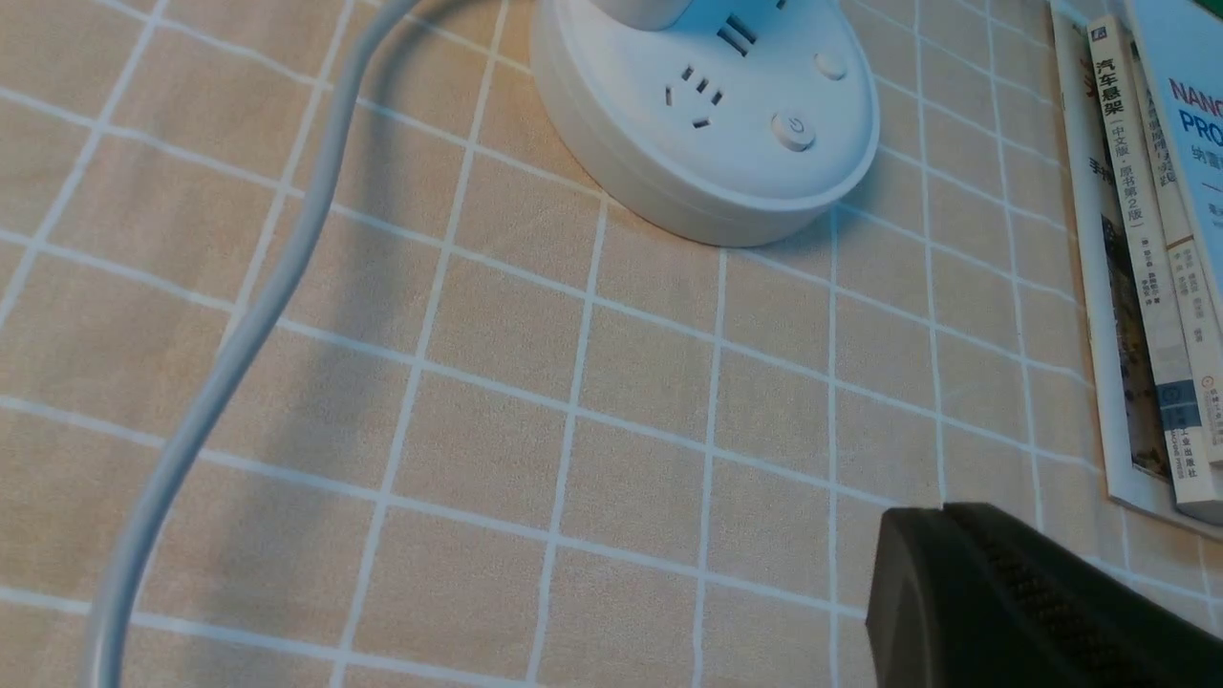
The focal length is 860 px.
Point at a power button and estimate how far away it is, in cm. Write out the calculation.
Position in the image: (791, 122)
Endpoints: (777, 113), (809, 145)
Size in pixels = √((809 - 777)² + (145 - 113)²) = 45 px
Physical size ≈ 1.5 cm
Distance = focal length · physical size / size in pixels = 860 · 1.5 / 45 = 28.7 cm
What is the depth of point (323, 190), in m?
0.240
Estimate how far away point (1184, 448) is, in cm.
35.0
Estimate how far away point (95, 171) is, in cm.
21.9
